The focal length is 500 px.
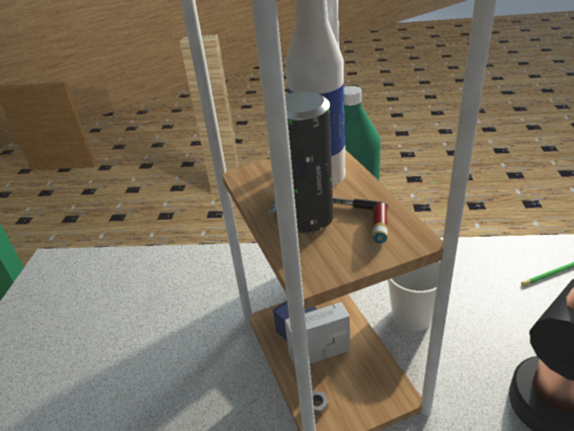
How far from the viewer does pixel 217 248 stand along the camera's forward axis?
3.059 ft

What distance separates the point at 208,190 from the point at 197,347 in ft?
6.44

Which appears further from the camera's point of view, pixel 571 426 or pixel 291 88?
pixel 571 426

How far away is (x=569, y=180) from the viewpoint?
2457mm

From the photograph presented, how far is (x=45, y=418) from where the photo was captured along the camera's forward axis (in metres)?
0.67

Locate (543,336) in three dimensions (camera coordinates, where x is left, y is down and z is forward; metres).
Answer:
(-0.275, 0.129, 0.531)

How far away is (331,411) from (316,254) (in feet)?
0.86

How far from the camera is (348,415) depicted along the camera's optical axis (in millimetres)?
624

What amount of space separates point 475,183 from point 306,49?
87.79 inches

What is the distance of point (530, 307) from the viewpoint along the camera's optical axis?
756 mm

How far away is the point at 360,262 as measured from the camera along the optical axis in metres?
0.47

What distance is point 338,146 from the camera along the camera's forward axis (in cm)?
54.7

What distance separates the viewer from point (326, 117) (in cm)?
43.8

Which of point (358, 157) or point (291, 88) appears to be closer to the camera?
point (291, 88)

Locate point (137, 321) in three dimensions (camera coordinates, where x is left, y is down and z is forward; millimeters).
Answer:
(242, 171, 802)

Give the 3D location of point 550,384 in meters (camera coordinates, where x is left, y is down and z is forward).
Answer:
(-0.305, 0.196, 0.574)

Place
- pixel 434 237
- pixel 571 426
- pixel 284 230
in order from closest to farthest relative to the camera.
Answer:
pixel 284 230, pixel 434 237, pixel 571 426

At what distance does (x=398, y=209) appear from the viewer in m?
0.53

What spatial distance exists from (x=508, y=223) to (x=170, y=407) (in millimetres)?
1960

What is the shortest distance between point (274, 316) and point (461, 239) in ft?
1.28

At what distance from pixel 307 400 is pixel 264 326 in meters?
0.25

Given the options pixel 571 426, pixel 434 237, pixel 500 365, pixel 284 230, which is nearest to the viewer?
pixel 284 230

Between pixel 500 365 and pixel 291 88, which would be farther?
pixel 500 365
